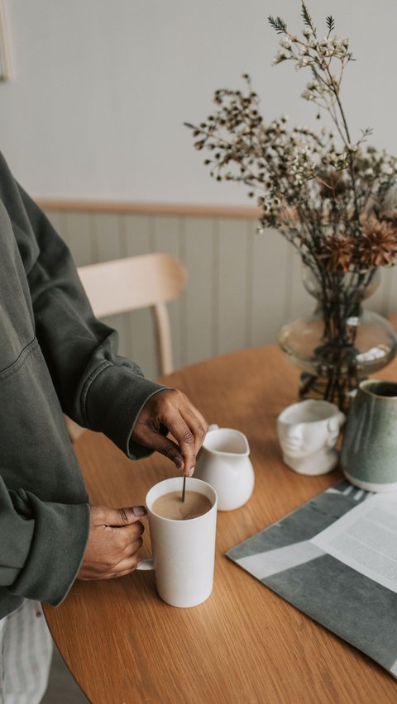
> how wide would u say the white ceramic mug @ 182,546 is
[A] 0.04 m [B] 0.07 m [C] 0.13 m
B
> how big is the white ceramic mug @ 182,546 lengthwise
[A] 0.29 m [B] 0.07 m [C] 0.15 m [D] 0.58 m
C
> Not the length, the width: how wide is the white mug with face design @ 310,435?
[A] 0.10 m [B] 0.19 m
A
> Determine whether the small white creamer pitcher @ 227,466 is narrower than 0.05 m.
[A] Yes [B] No
B
> Which is nearer to the camera, would you say: the sweatshirt sleeve @ 81,344 or the wooden chair @ 134,296?
[A] the sweatshirt sleeve [B] the wooden chair
A
